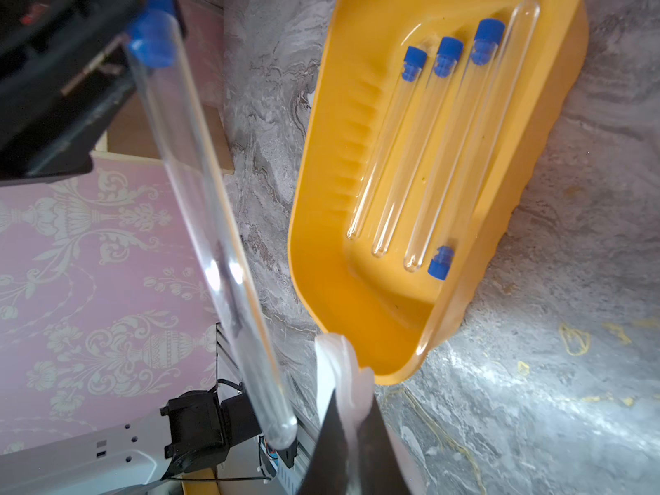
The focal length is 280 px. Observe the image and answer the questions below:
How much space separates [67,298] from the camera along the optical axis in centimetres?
57.3

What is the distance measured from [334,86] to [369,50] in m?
0.039

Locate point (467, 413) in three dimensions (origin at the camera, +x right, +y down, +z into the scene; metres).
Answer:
(0.099, 0.111, 0.194)

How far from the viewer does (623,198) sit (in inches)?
4.92

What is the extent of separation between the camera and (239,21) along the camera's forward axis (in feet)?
1.810

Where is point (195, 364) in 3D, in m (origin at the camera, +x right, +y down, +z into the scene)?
(-0.330, 0.269, 0.716)

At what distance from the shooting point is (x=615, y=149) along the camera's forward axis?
12.7 cm

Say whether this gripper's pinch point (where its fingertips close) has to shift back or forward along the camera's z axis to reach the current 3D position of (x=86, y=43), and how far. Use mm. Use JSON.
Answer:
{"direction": "back", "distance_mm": 21}

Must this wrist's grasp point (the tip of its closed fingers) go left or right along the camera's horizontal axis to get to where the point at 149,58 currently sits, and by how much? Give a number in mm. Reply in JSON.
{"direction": "left", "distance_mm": 58}

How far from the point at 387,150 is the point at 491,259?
0.121 m

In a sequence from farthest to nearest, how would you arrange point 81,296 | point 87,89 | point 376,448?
1. point 81,296
2. point 87,89
3. point 376,448

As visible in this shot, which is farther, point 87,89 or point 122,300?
point 122,300

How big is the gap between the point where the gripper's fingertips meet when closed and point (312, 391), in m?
0.299

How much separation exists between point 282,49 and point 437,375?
1.440 feet

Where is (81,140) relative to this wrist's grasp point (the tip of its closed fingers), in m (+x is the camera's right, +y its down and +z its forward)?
(-0.095, -0.085, 0.008)

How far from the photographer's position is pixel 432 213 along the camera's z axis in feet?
0.677

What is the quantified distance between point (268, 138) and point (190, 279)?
0.406 meters

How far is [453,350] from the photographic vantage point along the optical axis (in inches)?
7.93

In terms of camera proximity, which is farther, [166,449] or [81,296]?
[81,296]

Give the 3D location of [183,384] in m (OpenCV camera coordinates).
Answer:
(-0.352, 0.309, 0.705)

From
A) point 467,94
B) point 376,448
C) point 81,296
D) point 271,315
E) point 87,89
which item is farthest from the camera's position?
point 81,296

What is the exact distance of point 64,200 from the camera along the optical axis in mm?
555

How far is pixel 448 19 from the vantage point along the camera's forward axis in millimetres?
191

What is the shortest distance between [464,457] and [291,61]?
1.483 feet

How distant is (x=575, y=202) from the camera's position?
14.0 centimetres

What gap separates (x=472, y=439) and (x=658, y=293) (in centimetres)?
13.8

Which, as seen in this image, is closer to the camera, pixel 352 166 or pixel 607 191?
pixel 607 191
